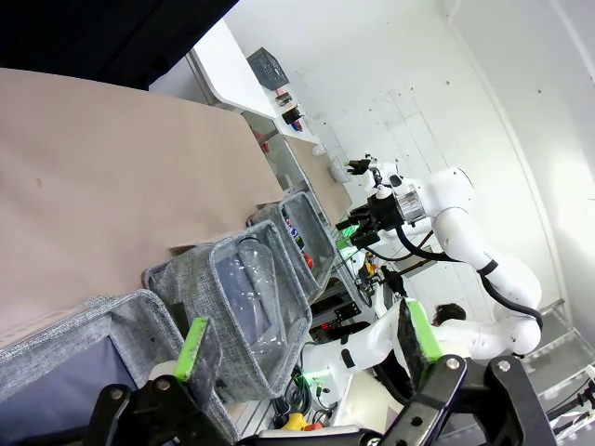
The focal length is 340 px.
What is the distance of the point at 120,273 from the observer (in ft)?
1.273

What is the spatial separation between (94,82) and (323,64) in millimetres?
3041

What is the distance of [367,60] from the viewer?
2995 mm

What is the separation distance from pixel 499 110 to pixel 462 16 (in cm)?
95.1

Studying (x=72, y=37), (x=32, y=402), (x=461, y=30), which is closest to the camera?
(x=32, y=402)

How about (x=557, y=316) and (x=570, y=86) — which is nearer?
(x=570, y=86)

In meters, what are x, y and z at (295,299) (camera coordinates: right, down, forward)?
(-0.006, 0.142, 0.666)

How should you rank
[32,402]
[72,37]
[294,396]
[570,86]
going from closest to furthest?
1. [32,402]
2. [72,37]
3. [294,396]
4. [570,86]

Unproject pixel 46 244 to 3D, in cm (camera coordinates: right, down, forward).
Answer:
(-28.0, 1.8, 30.1)

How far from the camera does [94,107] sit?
1.486ft

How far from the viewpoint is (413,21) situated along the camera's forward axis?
277.9 centimetres

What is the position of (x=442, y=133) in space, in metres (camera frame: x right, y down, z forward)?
(1.383, -0.920, 2.962)

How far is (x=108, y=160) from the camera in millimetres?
446

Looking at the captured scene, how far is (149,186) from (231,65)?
942mm

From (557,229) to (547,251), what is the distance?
35.3 cm

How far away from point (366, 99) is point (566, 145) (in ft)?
6.275

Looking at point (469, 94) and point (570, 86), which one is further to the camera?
point (469, 94)

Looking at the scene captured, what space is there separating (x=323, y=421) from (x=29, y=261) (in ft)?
2.924

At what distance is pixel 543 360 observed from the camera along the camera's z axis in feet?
8.037

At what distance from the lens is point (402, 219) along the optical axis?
0.740 metres

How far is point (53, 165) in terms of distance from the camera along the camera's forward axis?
0.345 meters

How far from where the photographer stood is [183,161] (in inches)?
25.07

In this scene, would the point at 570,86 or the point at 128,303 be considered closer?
the point at 128,303
